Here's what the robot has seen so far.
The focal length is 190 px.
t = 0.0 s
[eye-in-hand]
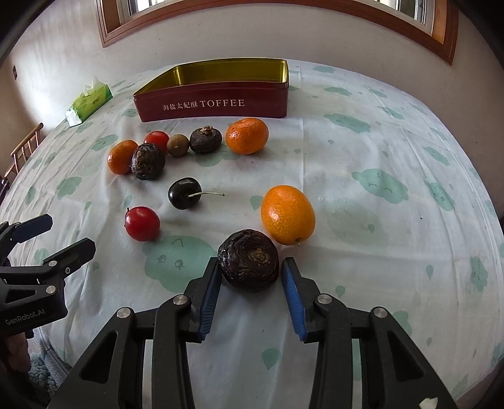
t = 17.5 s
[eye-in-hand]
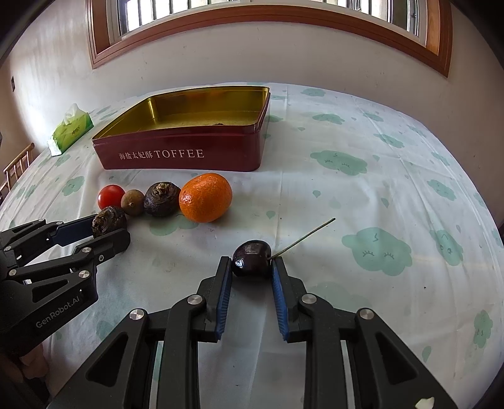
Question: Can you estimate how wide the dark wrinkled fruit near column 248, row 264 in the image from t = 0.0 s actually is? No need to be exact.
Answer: 3 cm

